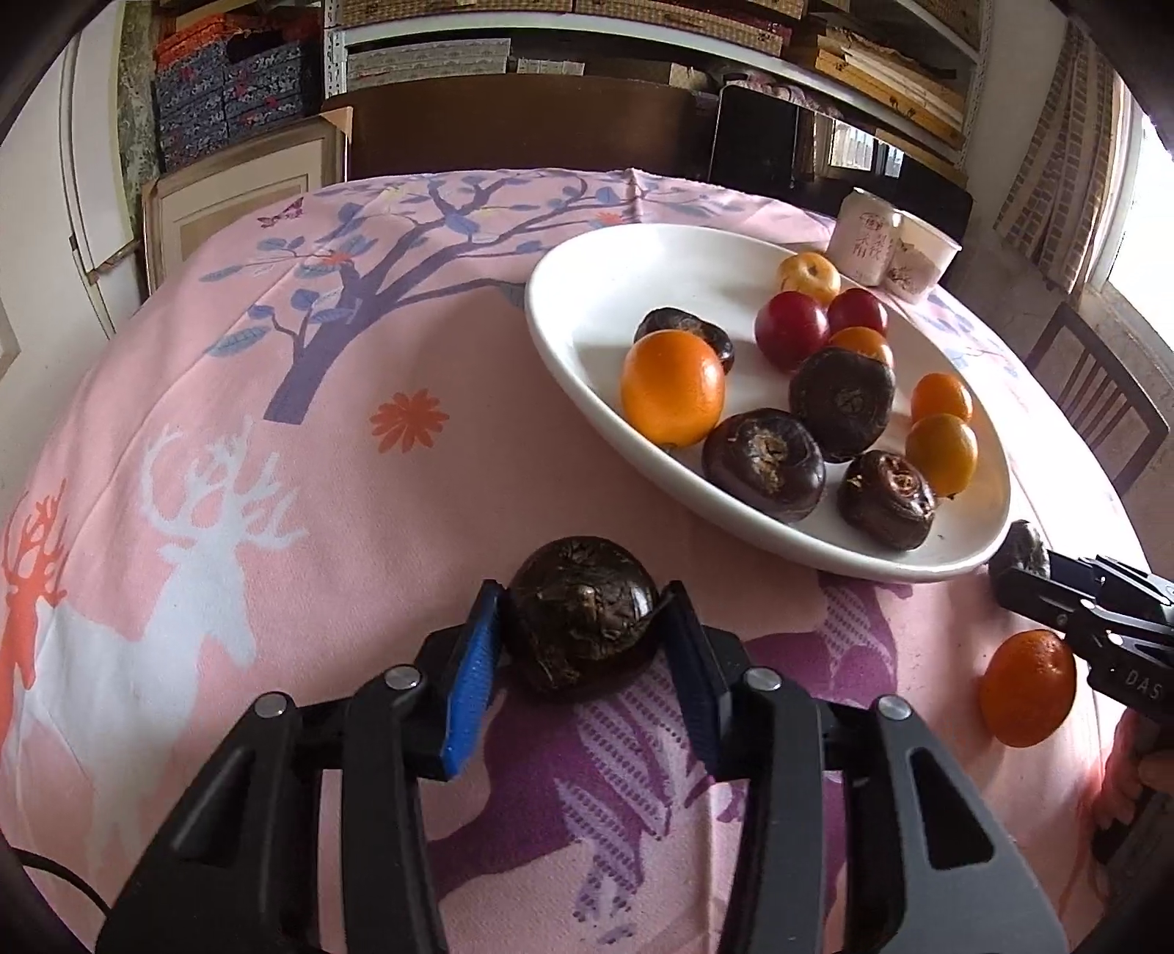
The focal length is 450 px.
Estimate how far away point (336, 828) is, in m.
0.08
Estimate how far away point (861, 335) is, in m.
0.18
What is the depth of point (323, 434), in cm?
16.1
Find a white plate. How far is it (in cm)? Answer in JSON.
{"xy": [593, 289], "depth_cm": 21.1}
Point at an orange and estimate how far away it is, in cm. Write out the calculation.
Pixel: (670, 379)
Endpoints: (620, 388), (724, 388)
Size in pixels = 724 - 620 = 104 px
Actual size: about 3.6 cm
Distance from the camera = focal length * actual size / size in pixels = 450 * 3.6 / 104 = 15.6 cm
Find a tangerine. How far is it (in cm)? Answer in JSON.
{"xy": [939, 392], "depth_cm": 17.3}
